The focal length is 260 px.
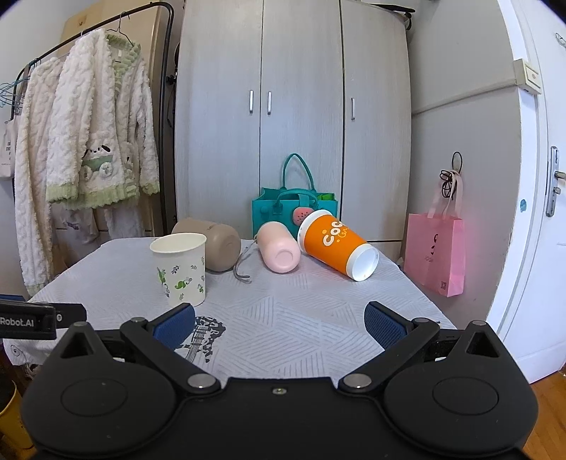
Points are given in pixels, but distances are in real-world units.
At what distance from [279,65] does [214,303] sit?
1022mm

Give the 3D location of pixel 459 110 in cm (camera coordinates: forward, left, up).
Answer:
(71.4, -68.3, 50.8)

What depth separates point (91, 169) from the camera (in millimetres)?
655

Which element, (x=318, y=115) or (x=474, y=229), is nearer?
(x=474, y=229)

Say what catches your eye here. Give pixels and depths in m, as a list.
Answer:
- teal handbag [291, 206]: 0.896 m
- pink bag [435, 255]: 0.835 m
- white lid [307, 225]: 0.469 m
- grey wardrobe [294, 106]: 0.982 m

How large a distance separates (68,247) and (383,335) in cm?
167.0

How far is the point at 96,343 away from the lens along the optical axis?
61 mm

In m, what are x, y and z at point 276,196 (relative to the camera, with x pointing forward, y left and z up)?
(1.031, 0.006, 0.196)

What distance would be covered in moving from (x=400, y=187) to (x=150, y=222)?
4.014ft

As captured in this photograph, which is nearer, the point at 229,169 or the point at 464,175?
the point at 464,175

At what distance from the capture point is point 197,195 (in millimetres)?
1053

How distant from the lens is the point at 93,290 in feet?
1.05

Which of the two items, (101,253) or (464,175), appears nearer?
(101,253)

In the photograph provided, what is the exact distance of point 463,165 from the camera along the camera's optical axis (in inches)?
29.43

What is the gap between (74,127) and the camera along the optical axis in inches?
20.91

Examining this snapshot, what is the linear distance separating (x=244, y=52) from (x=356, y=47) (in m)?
0.51

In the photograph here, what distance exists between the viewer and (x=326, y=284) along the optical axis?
389 millimetres

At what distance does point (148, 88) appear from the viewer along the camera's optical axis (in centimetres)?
83.6
